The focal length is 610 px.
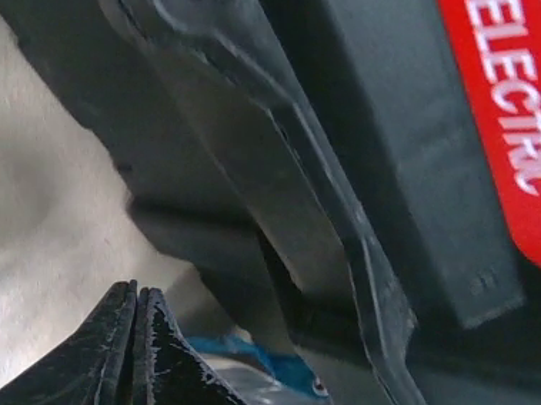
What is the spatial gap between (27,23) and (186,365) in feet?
0.344

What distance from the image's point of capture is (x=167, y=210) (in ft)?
0.614

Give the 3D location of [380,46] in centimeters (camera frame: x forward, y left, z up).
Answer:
(10.1, -1.6, 2.5)

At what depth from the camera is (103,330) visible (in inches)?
4.27

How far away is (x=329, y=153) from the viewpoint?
116 mm

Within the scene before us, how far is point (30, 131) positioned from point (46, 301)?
0.170 feet

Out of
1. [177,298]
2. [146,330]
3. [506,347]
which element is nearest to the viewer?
[146,330]

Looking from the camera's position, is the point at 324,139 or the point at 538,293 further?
the point at 538,293

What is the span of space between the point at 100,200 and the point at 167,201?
25 mm

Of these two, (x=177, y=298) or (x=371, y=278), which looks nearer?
(x=371, y=278)

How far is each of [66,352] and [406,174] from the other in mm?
68

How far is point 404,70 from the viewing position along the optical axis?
105mm

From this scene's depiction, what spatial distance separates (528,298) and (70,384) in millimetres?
100

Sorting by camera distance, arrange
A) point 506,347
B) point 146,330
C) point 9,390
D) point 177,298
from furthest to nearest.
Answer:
point 177,298, point 506,347, point 146,330, point 9,390

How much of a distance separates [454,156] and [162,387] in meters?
0.069

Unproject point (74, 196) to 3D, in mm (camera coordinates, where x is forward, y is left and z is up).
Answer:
(184, 62, 2)

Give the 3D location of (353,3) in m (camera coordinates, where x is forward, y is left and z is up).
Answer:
(0.096, -0.012, 0.030)

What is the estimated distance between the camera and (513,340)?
13.7 cm

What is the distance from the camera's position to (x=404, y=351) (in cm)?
14.2

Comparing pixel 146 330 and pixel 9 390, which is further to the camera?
pixel 146 330

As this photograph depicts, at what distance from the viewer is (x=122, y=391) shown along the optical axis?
10.2 centimetres

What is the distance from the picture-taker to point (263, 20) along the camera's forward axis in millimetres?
99

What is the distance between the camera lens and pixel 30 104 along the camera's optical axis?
0.168 m
